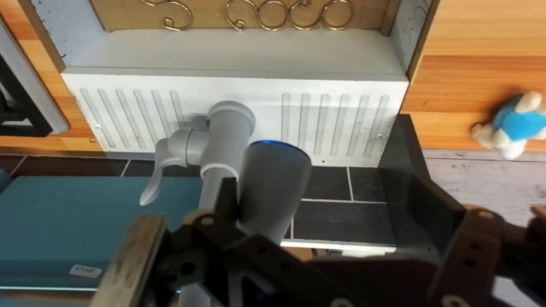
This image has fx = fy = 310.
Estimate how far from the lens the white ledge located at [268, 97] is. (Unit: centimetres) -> 28.8 centimetres
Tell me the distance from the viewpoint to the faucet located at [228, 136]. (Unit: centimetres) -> 27.9 centimetres
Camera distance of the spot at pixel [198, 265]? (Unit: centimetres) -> 11.3 centimetres
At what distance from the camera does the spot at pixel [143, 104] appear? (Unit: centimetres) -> 30.9 centimetres
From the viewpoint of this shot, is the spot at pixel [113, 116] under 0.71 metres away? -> yes
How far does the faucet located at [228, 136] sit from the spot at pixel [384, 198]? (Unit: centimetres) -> 17.6 centimetres
